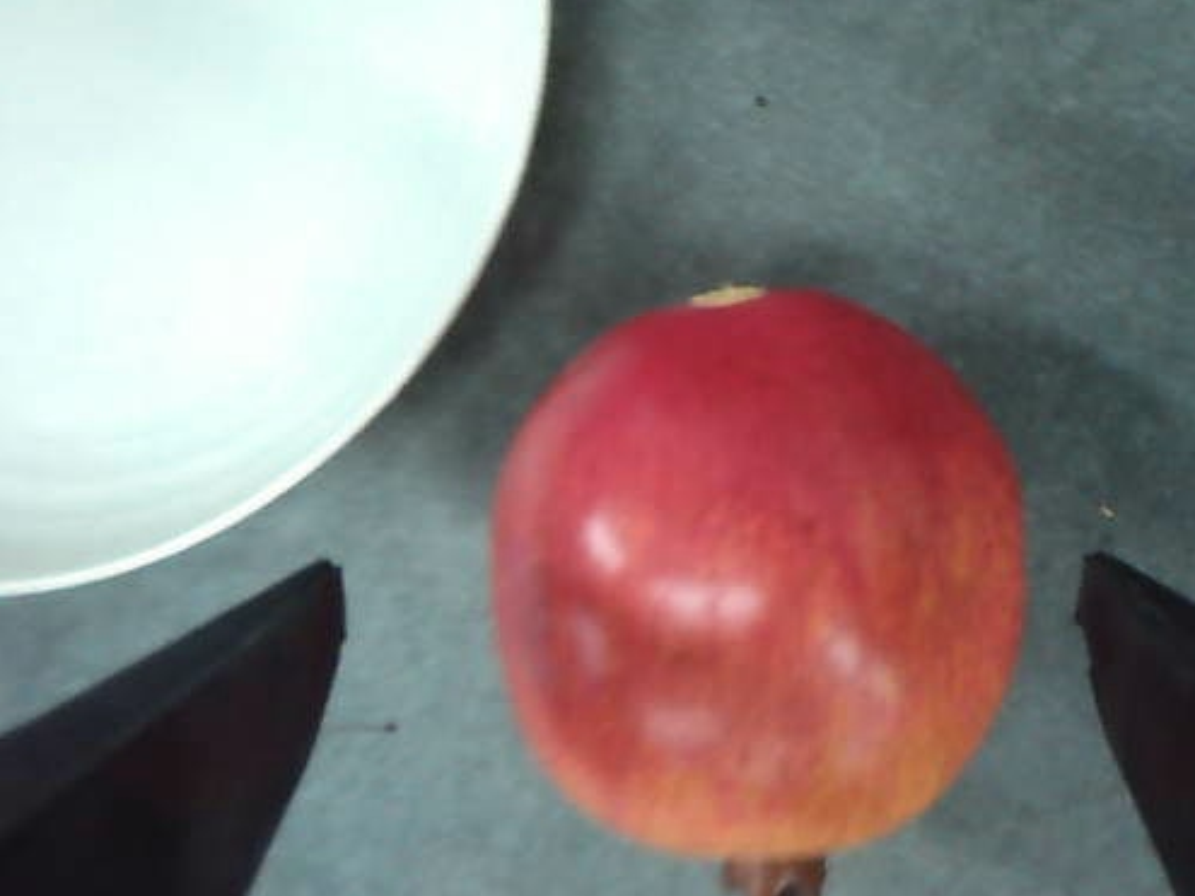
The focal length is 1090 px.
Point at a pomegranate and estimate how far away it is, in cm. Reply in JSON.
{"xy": [759, 576], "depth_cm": 12.6}
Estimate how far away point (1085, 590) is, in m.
0.125
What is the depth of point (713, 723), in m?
0.129
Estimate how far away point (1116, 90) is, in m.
0.200
